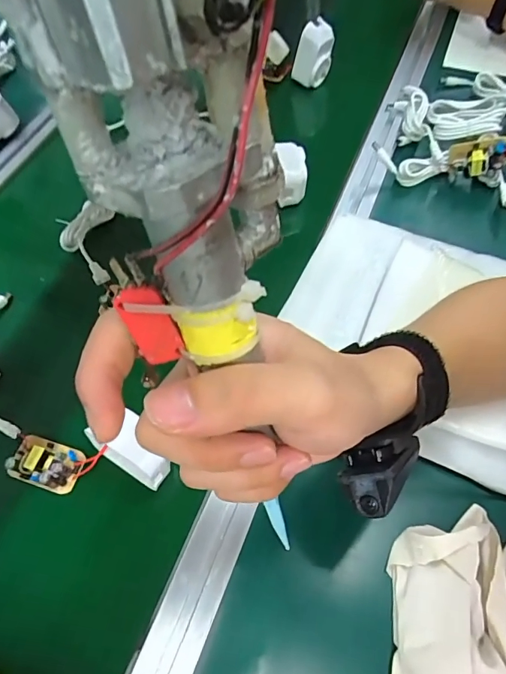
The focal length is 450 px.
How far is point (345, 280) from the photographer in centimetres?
47.8

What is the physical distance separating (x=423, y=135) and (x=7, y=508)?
61.5 cm

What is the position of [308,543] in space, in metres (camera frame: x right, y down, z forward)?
(0.044, 0.161, 0.328)

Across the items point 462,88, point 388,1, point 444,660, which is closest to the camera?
point 444,660

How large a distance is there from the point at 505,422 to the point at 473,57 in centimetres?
63.9

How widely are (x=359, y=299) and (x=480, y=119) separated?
0.306 m

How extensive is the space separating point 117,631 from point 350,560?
0.649 feet

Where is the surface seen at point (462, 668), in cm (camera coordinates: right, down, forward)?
(12.6, 19.8, 23.9)

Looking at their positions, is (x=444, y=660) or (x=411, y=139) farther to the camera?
(x=411, y=139)

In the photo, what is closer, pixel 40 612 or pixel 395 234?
pixel 40 612

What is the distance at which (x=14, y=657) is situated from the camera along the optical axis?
303mm

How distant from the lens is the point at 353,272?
482 millimetres

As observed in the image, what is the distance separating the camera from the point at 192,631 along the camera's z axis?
28.8 centimetres

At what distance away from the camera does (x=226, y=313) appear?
14.4 centimetres

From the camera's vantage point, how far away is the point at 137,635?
13.26 inches

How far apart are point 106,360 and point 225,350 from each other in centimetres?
4.3

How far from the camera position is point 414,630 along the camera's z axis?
0.884 ft

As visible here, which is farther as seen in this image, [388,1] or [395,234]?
[388,1]

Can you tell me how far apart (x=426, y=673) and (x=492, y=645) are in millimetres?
51

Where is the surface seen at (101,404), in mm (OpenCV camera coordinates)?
(-51, 24, 151)

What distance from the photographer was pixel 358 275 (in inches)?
18.88

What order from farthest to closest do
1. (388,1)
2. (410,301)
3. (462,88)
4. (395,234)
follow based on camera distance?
(388,1) → (462,88) → (395,234) → (410,301)

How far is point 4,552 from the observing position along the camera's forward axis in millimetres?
348
